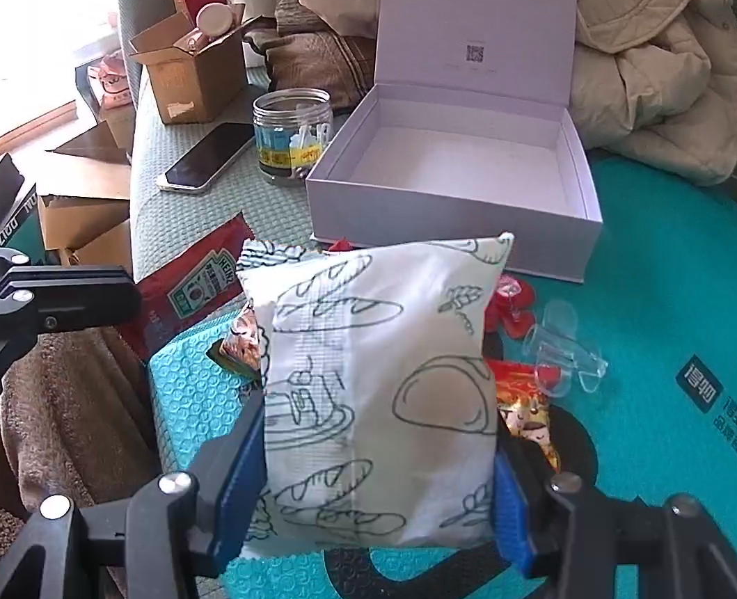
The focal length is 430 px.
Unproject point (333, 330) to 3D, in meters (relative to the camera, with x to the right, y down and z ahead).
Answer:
(-0.008, 0.007, 0.097)

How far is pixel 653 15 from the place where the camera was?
0.353 metres

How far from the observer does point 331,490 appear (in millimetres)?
87

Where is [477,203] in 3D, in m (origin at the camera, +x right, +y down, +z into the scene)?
(0.075, -0.066, 0.285)

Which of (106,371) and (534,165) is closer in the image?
(106,371)

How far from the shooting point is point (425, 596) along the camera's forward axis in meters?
0.180

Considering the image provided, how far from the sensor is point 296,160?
387 millimetres

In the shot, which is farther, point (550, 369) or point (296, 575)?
point (550, 369)

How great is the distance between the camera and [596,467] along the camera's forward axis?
0.218m

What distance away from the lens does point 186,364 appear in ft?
0.890

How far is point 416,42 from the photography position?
1.364 ft

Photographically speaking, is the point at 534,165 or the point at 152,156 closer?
the point at 534,165

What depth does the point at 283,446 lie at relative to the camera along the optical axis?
9.0cm

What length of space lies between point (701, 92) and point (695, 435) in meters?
0.405

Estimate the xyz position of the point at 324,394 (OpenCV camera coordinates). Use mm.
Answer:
(-10, 21, 91)

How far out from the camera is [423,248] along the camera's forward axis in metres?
0.104

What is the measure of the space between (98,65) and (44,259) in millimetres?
712

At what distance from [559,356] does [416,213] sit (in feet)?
0.465

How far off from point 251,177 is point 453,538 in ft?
1.341

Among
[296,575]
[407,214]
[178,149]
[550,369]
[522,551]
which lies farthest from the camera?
[178,149]

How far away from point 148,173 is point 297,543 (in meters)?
0.488

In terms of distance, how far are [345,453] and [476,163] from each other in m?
0.395

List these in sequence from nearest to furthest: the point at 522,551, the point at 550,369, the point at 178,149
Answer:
1. the point at 522,551
2. the point at 550,369
3. the point at 178,149
